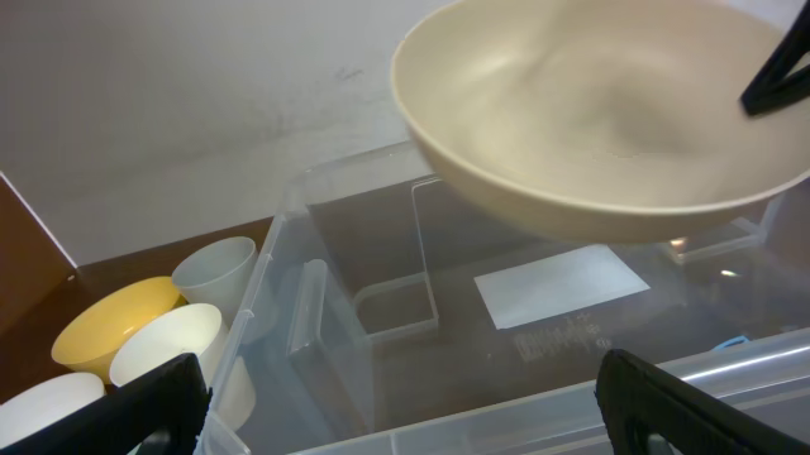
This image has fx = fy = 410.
the yellow bowl at pixel (89, 343) side relative to gripper (left/right):
left
the yellow bowl at pixel (89, 343) forward distance from tips along the approach axis:
0.24 m
